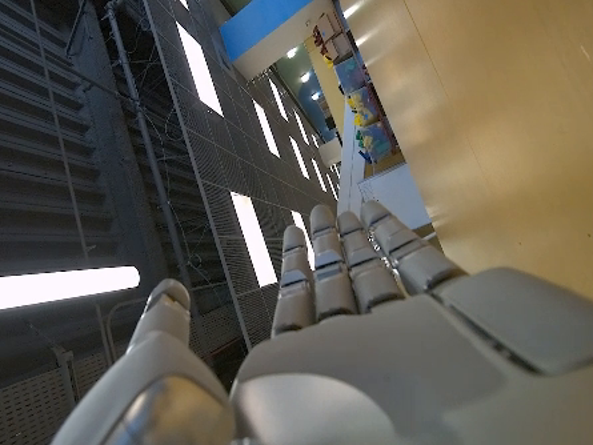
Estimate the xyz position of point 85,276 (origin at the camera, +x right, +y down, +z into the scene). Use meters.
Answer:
(-1.205, 0.283, 1.515)

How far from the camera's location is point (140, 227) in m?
3.079

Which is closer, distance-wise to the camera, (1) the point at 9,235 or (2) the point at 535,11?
(2) the point at 535,11

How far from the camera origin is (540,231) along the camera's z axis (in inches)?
16.80

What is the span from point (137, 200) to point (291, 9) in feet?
14.663

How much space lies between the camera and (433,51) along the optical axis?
0.545m

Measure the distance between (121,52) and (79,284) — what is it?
3.494 meters

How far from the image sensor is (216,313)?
9.147ft

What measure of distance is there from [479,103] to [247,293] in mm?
2867

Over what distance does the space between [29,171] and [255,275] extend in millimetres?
2512

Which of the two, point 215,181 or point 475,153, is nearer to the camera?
point 475,153

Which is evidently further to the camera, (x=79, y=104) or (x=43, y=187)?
(x=79, y=104)

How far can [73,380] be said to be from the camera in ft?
4.519

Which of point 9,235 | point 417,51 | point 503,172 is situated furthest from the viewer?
point 9,235

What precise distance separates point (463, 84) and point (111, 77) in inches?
175.09

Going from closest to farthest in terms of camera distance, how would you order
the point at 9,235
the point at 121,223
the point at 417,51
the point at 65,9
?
the point at 417,51, the point at 9,235, the point at 121,223, the point at 65,9

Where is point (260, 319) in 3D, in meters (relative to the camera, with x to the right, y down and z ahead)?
(-0.409, 0.976, 3.163)

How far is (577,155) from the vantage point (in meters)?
0.308

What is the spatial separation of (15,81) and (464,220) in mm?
4157

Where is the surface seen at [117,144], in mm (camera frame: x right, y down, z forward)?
(-2153, -863, 3313)

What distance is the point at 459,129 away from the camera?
570 millimetres

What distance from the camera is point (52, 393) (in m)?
1.309

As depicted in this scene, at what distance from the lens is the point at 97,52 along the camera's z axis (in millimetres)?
3666
